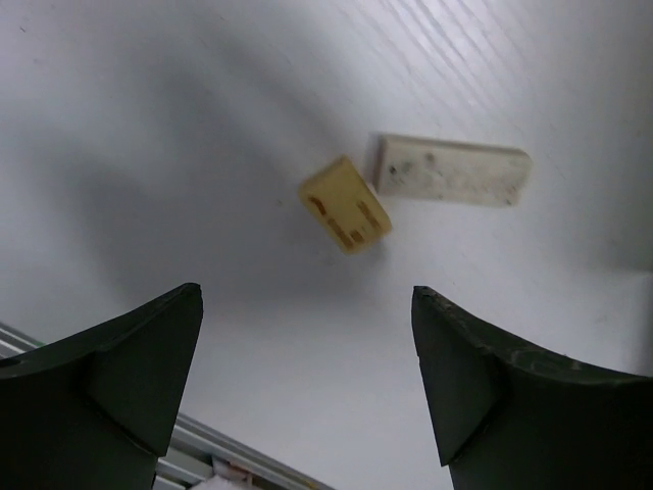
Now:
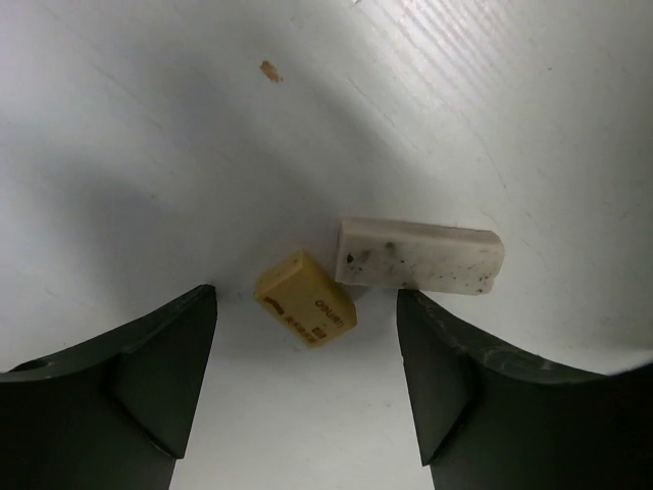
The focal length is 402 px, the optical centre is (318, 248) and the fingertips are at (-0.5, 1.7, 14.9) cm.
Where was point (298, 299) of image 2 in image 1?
[340, 201]
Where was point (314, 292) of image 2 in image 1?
[356, 194]
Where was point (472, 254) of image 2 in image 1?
[503, 165]
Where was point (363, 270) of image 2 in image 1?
[404, 182]
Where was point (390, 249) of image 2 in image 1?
[429, 161]
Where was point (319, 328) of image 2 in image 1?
[358, 231]
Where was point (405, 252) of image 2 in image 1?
[443, 164]
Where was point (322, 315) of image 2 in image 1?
[362, 218]
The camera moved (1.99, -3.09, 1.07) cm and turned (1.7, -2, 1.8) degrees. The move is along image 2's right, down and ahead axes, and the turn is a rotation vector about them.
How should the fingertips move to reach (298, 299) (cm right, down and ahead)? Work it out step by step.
Same point in image 1: (340, 201)
Lens distortion: small
Corrected for the turn = (340, 201) rotated by (-1.7, 2, -1.8) degrees = (353, 212)
Shift in y = 212 - 299 = -87 px
Pixels from centre = 212 - 248 = -36 px
Depth = (focal length * move down - pixels from centre * move ahead) / shift = (402 * (-3.09) - (-36) * 1.07) / (-87) = (-1242.18 - (-38.52)) / (-87) = -1203.66 / (-87) = 13.8 cm
Right of the camera = (x - centre x) * depth / focal length = (298 - 318) * 13.8 / 402 = -0.7 cm
Down from the camera = (y - centre y) * depth / focal length = (299 - 248) * 13.8 / 402 = 1.8 cm
Offset = (right, down, depth) - fingertips = (-0.7, 1.8, 13.8) - (-0.5, 1.7, 14.9) = (-0.2, 0.1, -1.1) cm
Between the fingers? yes
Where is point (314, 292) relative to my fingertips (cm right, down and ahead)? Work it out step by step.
Same point in image 1: (356, 194)
Lens distortion: small
Corrected for the turn = (356, 194) rotated by (-1.7, 2, -1.8) degrees = (369, 205)
Shift in y = 205 - 292 = -87 px
Pixels from centre = 205 - 248 = -43 px
Depth = (focal length * move down - pixels from centre * move ahead) / shift = (402 * (-3.09) - (-43) * 1.07) / (-87) = (-1242.18 - (-46.01)) / (-87) = -1196.17 / (-87) = 13.7 cm
Right of the camera = (x - centre x) * depth / focal length = (314 - 318) * 13.7 / 402 = -0.1 cm
Down from the camera = (y - centre y) * depth / focal length = (292 - 248) * 13.7 / 402 = 1.5 cm
Offset = (right, down, depth) - fingertips = (-0.1, 1.5, 13.7) - (-0.5, 1.7, 14.9) = (0.4, -0.2, -1.2) cm
Between the fingers? maybe
